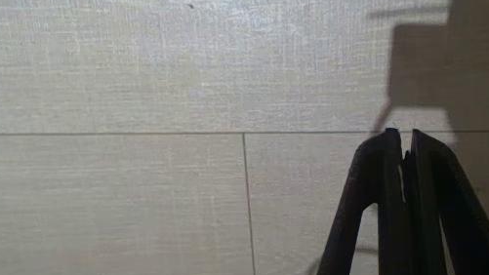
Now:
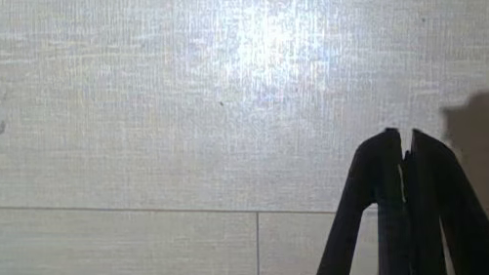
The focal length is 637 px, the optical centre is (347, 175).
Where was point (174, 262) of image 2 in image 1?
[152, 191]
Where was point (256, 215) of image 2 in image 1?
[241, 136]
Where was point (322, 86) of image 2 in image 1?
out of view
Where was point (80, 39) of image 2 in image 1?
out of view
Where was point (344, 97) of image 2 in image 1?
out of view
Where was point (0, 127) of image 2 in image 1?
out of view
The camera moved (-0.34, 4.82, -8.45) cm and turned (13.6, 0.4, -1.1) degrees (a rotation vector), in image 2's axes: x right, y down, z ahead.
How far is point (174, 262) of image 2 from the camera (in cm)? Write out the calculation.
Match in image 1: (152, 191)
Lens distortion: small
Without the rotation = (152, 191) rotated by (-13.6, -0.4, 1.1) degrees = (139, 342)
Shift in y = 342 - 262 = 80 px
Pixels from centre = 342 - 175 = 167 px
Depth = (focal length * move down - pixels from centre * move ahead) / shift = (637 * 4.82 - 167 * (-8.45)) / 80 = (3070.34 - (-1411.15)) / 80 = 4481.49 / 80 = 56.0 cm
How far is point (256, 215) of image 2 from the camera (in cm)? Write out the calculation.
Match in image 1: (241, 136)
Lens distortion: small
Without the rotation = (241, 136) rotated by (-13.6, -0.4, 1.1) degrees = (234, 286)
Shift in y = 286 - 215 = 71 px
Pixels from centre = 286 - 175 = 111 px
Depth = (focal length * move down - pixels from centre * move ahead) / shift = (637 * 4.82 - 111 * (-8.45)) / 71 = (3070.34 - (-937.95)) / 71 = 4008.29 / 71 = 56.5 cm
